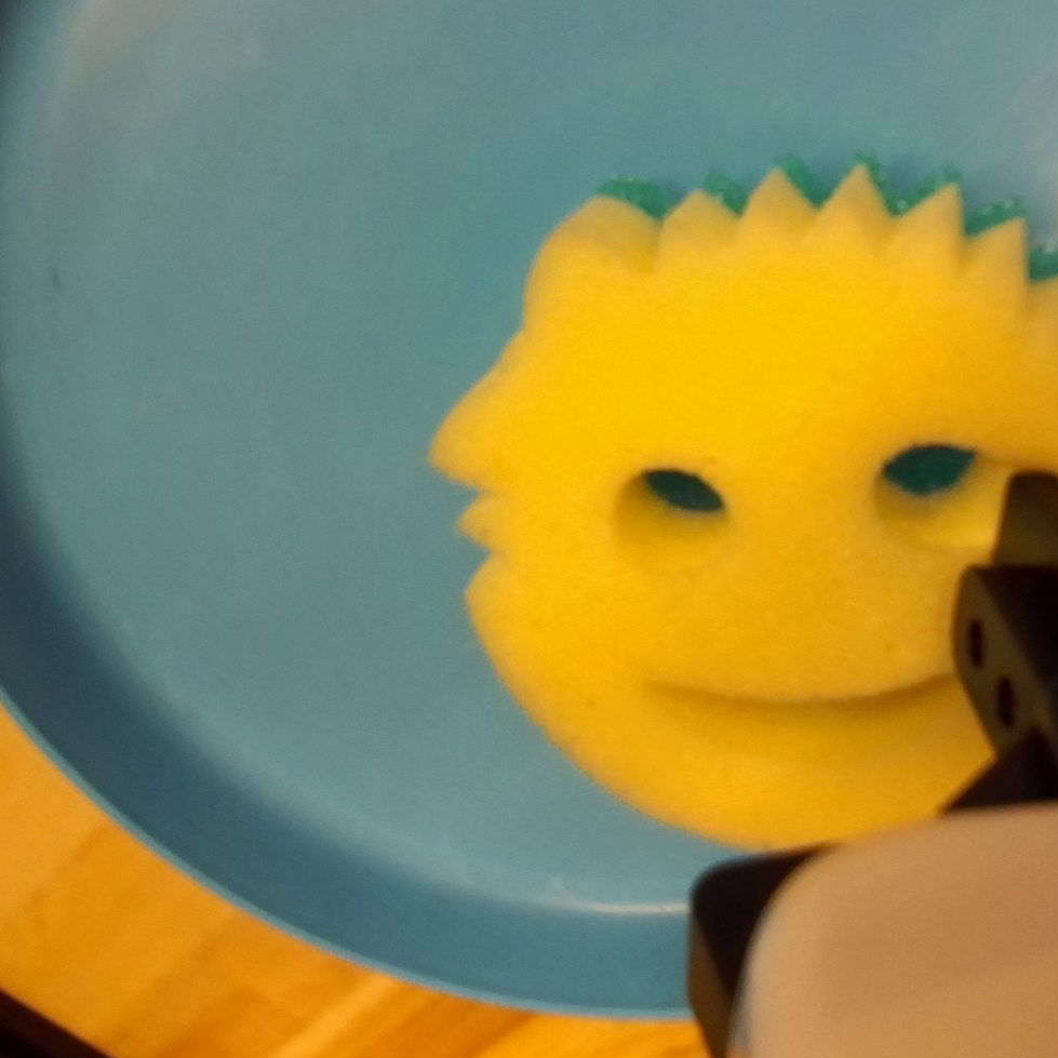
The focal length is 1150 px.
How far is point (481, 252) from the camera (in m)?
0.192
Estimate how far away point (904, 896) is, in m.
0.073
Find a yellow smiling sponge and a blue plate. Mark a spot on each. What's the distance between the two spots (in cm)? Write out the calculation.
Yellow smiling sponge: at (741, 436), depth ≈ 15.0 cm
Blue plate: at (193, 212), depth ≈ 19.0 cm
Gap across the image ≈ 9.6 cm
Depth gap = 19.0 − 15.0 = 4.0 cm
Straight-line distance = √(gap across the image² + depth gap²) = √(9.6² + 4.0²) = 10.4 cm
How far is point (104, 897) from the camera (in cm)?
26.7
